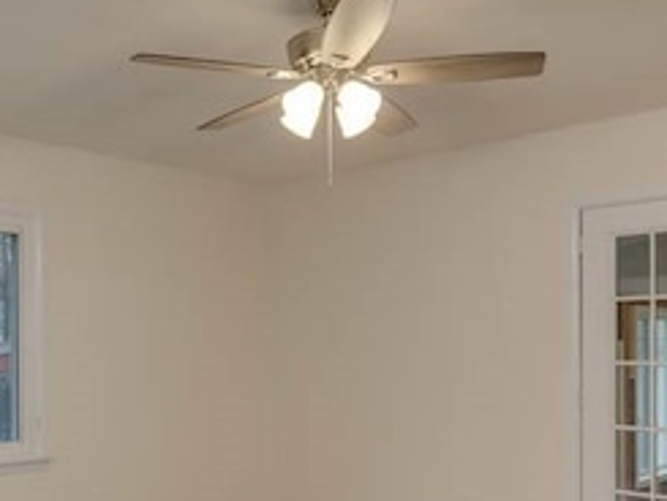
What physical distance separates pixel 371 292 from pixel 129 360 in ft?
5.01

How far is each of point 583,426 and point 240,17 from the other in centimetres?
276

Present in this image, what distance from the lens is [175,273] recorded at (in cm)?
534

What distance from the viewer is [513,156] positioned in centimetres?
490

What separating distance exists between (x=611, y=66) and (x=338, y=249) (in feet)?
7.26

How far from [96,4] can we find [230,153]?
2173 millimetres

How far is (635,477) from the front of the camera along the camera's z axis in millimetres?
4431

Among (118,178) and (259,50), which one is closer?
(259,50)

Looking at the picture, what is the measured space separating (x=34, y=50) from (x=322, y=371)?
119 inches

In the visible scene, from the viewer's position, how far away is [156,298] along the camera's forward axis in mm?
5209

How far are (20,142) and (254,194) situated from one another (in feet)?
5.99

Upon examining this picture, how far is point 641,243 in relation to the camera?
14.8 feet

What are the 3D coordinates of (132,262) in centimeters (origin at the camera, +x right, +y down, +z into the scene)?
(-121, 7, 507)

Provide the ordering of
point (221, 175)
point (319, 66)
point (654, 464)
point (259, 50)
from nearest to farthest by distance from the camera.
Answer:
1. point (319, 66)
2. point (259, 50)
3. point (654, 464)
4. point (221, 175)

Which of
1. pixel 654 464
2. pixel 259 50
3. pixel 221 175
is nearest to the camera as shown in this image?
pixel 259 50

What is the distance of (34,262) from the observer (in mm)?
4539

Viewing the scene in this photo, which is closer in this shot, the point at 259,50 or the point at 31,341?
the point at 259,50

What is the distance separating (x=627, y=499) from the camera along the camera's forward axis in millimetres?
4439

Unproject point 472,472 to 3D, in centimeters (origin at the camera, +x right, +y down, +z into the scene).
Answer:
(74, 124, 489)

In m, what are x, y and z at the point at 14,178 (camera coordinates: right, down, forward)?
(-1.70, -0.38, 4.48)

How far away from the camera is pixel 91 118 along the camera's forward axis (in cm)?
419

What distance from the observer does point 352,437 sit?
543 centimetres

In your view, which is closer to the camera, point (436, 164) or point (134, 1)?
point (134, 1)
